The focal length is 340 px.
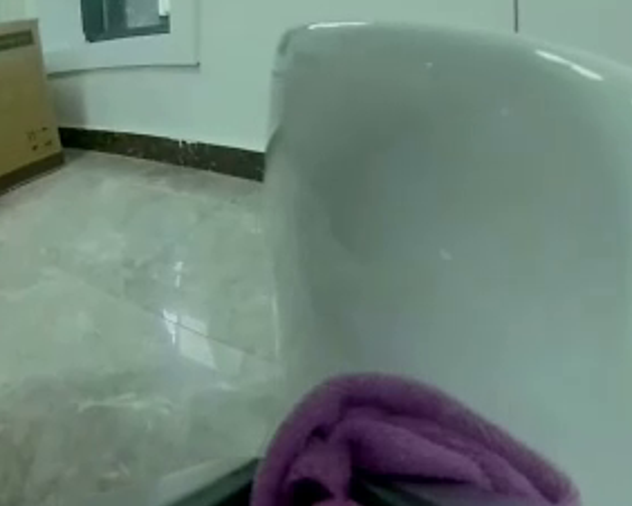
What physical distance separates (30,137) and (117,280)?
852 mm

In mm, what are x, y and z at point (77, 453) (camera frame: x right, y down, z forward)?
(-298, 243, 321)

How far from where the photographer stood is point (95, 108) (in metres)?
1.158

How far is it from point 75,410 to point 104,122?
1.199m

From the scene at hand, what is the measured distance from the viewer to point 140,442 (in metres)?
0.349

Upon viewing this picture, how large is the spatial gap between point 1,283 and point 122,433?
506mm

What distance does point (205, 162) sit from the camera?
3.537 feet

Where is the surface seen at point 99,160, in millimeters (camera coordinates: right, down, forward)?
(-817, -371, 1149)

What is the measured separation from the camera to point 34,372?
405 millimetres

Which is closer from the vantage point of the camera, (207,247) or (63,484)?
(63,484)

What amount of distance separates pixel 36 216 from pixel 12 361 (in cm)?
56.5

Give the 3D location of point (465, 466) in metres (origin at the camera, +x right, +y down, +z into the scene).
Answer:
(0.043, 0.060, 0.081)

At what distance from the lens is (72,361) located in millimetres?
434

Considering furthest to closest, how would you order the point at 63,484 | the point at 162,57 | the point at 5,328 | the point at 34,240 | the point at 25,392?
the point at 162,57, the point at 34,240, the point at 5,328, the point at 25,392, the point at 63,484

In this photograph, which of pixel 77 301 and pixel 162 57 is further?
pixel 162 57

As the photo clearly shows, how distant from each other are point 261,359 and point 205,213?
1.566 feet

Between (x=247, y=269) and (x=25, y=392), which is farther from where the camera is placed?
(x=247, y=269)

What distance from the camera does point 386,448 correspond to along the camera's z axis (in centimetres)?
8.4

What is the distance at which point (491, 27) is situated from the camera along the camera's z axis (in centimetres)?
64.5

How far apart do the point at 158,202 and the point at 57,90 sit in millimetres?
935

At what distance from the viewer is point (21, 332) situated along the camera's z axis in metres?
0.465

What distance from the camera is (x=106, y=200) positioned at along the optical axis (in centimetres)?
87.3

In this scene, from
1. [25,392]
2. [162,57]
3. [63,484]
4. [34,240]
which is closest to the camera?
[63,484]
